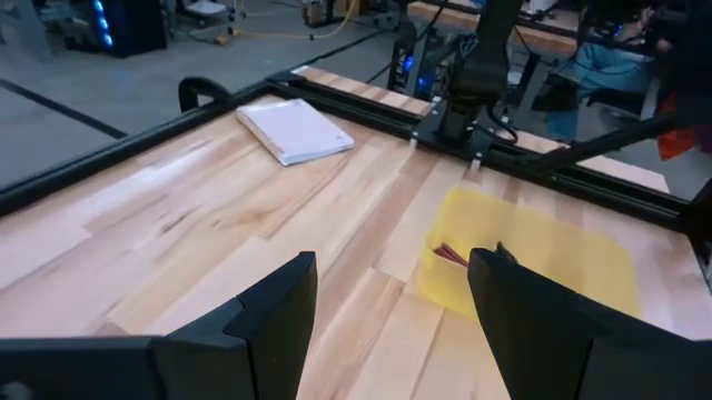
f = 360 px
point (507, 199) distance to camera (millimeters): 525
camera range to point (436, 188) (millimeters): 523
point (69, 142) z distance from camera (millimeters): 1925
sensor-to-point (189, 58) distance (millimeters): 3085
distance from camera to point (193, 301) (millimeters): 330
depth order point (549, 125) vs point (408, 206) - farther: point (549, 125)
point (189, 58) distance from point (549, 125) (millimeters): 2887
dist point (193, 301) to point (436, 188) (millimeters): 347
